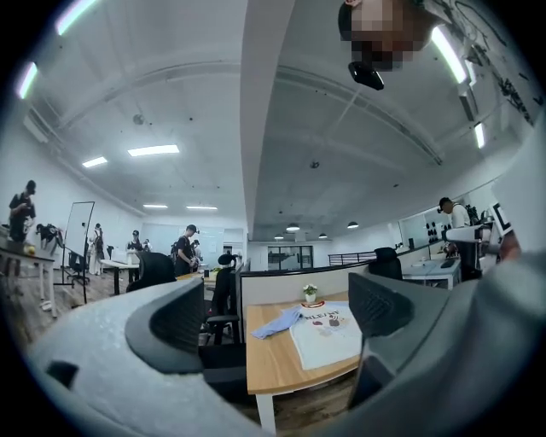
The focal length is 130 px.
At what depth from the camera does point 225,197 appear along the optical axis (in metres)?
5.617

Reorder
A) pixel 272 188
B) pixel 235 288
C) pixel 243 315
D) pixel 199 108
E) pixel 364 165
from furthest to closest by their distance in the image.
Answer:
pixel 272 188, pixel 364 165, pixel 199 108, pixel 235 288, pixel 243 315

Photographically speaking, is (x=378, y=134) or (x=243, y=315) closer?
(x=243, y=315)

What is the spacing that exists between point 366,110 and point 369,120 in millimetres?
418

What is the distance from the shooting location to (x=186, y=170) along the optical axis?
11.611 feet

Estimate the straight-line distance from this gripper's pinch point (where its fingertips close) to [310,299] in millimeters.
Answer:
1089

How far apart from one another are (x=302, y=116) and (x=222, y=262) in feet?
9.336

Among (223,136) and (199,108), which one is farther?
(223,136)

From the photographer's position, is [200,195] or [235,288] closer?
[235,288]

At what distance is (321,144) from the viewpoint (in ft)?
9.137

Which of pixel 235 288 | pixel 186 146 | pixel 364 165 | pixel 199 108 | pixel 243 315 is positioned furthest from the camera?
pixel 364 165

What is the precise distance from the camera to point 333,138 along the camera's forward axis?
2.589m

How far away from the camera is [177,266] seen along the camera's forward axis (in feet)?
6.720

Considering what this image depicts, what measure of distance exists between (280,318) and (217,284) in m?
0.844

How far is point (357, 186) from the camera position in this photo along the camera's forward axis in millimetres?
4393

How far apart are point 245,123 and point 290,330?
1424 millimetres

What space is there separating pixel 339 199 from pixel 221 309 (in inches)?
223.26

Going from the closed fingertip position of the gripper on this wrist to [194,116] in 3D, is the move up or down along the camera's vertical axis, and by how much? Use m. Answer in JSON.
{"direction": "up", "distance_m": 2.096}

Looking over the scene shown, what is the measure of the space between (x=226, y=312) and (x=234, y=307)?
0.316 meters

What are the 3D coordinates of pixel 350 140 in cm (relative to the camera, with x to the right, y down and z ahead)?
(173.5, -181.3, 258.4)

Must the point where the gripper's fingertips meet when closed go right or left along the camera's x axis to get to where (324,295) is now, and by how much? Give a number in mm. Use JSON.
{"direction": "right", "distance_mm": 437}

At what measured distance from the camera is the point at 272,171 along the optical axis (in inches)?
147.35

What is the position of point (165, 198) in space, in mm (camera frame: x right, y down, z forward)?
(-5233, -818, 4877)

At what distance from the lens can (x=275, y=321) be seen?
64.3 cm

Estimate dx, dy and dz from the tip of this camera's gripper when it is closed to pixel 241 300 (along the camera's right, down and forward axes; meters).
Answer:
(-0.303, 0.646, 0.813)

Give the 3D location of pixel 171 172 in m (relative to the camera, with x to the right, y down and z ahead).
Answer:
(-3.618, -1.463, 3.504)

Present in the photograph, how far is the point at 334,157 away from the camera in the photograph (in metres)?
3.159
